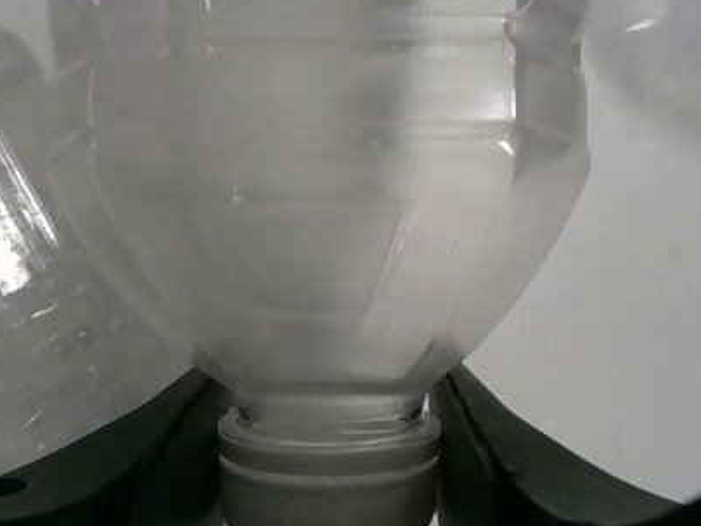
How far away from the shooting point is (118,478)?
0.259ft

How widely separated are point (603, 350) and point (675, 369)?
0.100ft

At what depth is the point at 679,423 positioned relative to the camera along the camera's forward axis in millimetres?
255

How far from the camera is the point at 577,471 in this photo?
8.3cm

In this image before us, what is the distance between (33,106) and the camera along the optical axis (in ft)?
0.726

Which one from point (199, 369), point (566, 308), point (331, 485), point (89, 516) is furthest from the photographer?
point (566, 308)

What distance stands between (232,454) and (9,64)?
0.169m

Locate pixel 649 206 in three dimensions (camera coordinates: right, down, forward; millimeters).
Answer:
(108, -20, 243)

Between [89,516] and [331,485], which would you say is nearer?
[89,516]

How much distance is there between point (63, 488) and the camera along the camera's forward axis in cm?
7.5

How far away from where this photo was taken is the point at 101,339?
0.234m

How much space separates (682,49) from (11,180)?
9.16 inches

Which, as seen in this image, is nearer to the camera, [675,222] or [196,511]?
[196,511]

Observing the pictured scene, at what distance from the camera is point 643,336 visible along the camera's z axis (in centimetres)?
24.9

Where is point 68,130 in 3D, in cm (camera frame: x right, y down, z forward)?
(-9.0, -4.2, 22.0)

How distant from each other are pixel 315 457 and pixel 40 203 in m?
0.161

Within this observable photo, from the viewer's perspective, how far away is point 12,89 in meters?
0.221
